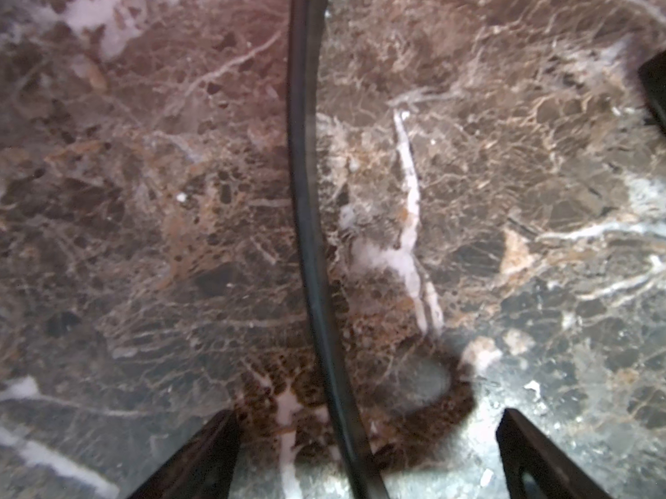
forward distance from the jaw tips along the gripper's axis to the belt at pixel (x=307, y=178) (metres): 0.03
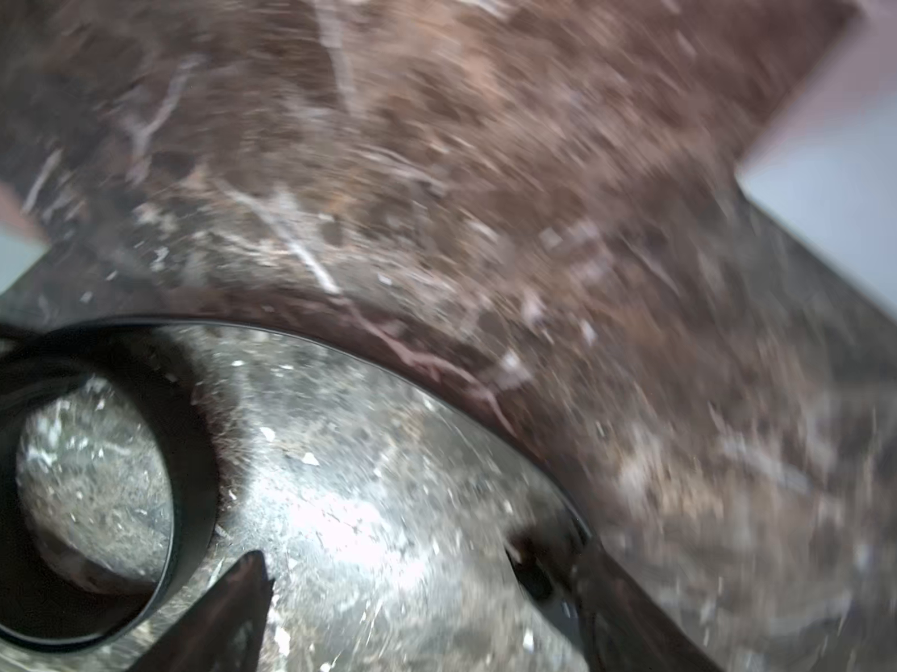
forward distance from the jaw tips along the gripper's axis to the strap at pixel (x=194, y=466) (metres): 0.09
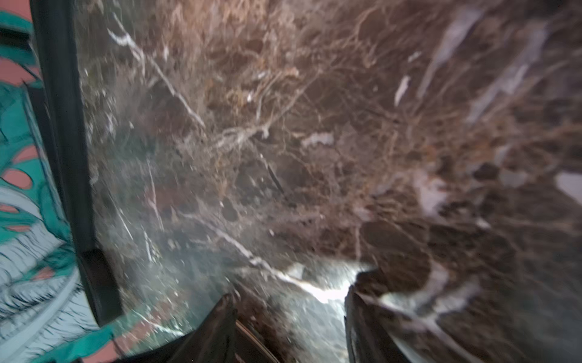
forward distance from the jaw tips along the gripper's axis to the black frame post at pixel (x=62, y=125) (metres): 0.24
